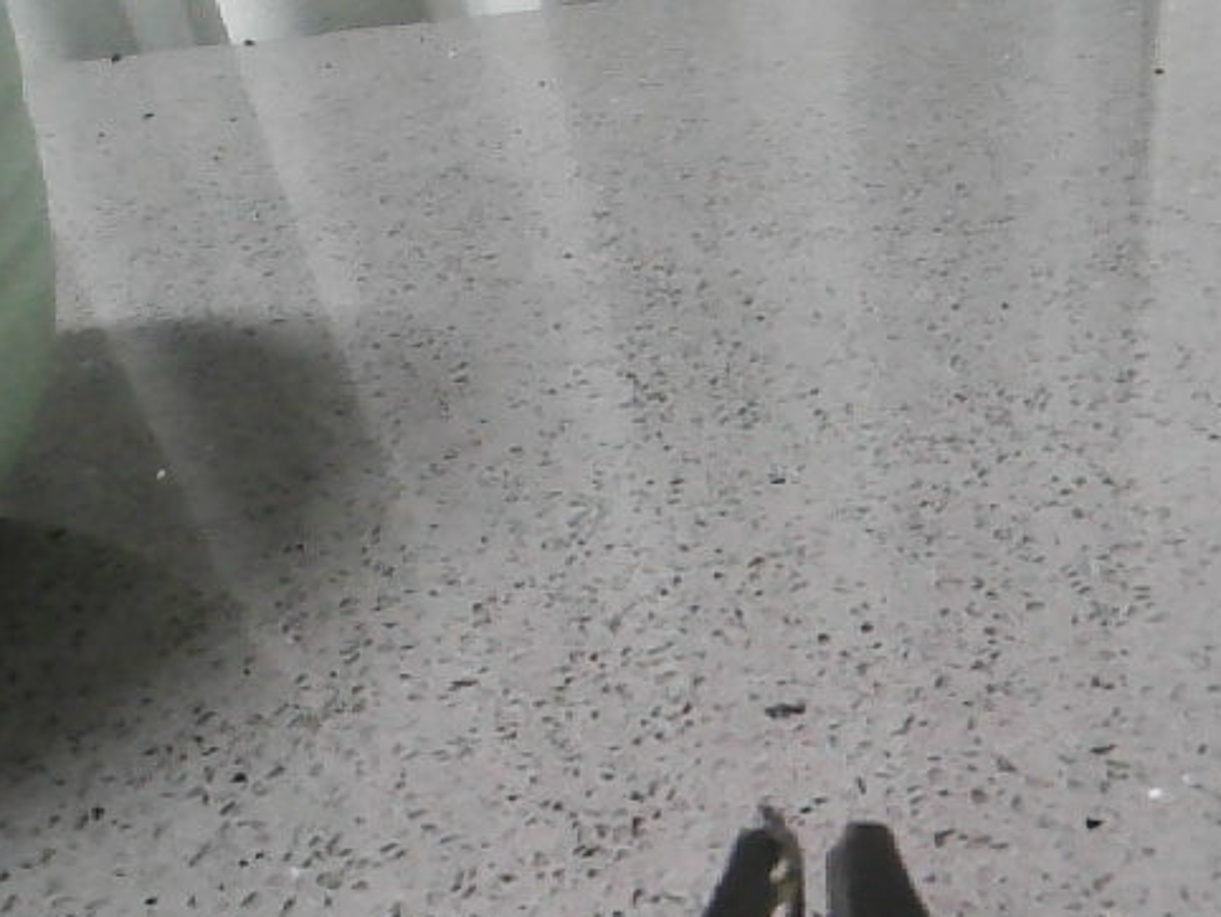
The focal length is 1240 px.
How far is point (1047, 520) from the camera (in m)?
0.225
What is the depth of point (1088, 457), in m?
0.239
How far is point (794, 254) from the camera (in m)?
0.331
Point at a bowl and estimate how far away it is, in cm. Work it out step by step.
Location: (11, 201)
Endpoints: (15, 49), (15, 459)
Span in the image = 459 - 49 = 410 px
True span ~ 6.9 cm
Depth = focal length * true span / span in the image = 1240 * 6.9 / 410 = 20.9 cm
